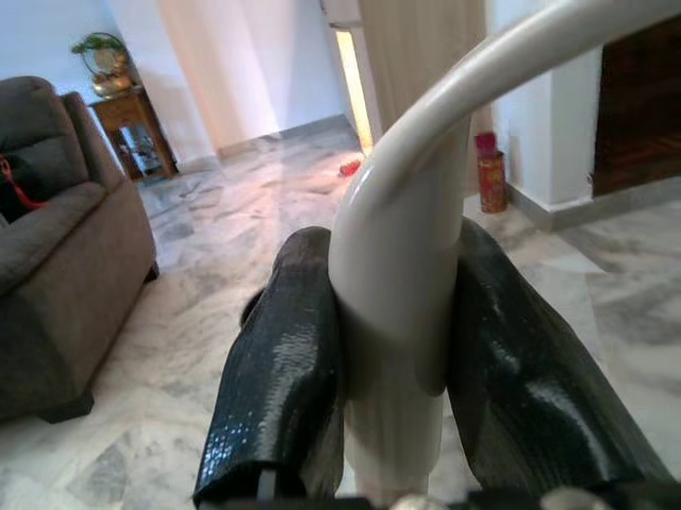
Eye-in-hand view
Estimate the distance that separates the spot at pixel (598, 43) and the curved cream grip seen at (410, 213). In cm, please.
Approx. 4.8 cm.
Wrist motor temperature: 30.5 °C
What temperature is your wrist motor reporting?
30.5 °C
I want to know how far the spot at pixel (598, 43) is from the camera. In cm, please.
Approx. 7.3 cm.
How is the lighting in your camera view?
The room is lit well enough to see clearly, with brighter patches on the walls and floor.
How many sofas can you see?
One
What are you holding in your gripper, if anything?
I'm holding a smooth, curved, cream-coloured handle-like object between my two black fingers.
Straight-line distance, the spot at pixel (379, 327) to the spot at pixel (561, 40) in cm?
Approx. 5.8 cm.
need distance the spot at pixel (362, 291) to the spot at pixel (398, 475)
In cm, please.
Approx. 5.1 cm.
